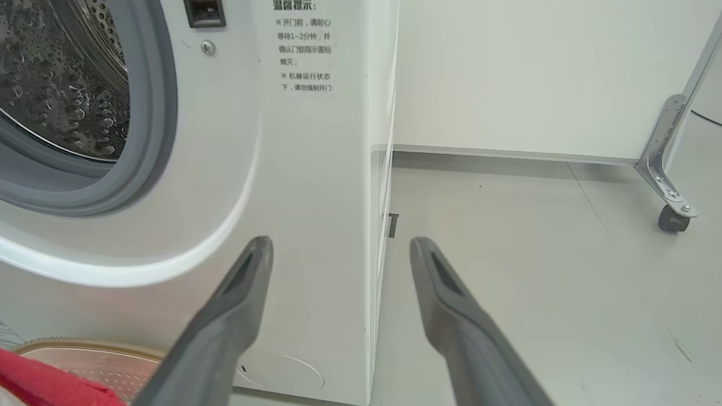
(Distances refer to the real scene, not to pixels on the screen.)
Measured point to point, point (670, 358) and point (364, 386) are 0.45 m apart.
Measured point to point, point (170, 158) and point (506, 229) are 0.66 m apart.
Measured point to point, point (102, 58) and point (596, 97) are 0.95 m apart.
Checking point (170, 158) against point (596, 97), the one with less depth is point (170, 158).
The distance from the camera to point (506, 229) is 0.74 m.
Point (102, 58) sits 0.59 m from the camera.
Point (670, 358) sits 0.50 m from the camera.
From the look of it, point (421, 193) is 0.85 m from the camera.
